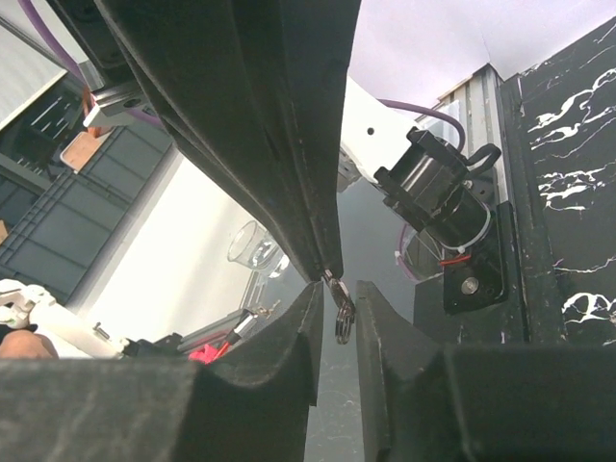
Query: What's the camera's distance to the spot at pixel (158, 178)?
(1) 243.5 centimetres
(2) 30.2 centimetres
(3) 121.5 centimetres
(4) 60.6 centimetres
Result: 1
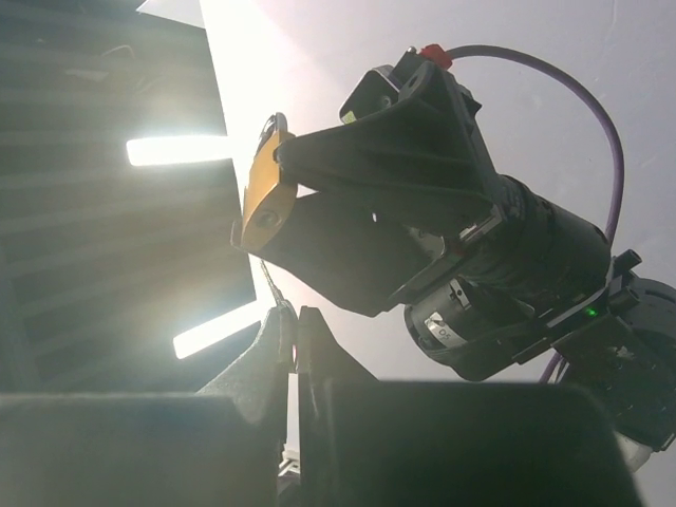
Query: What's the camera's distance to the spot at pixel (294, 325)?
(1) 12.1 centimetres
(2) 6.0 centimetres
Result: 1
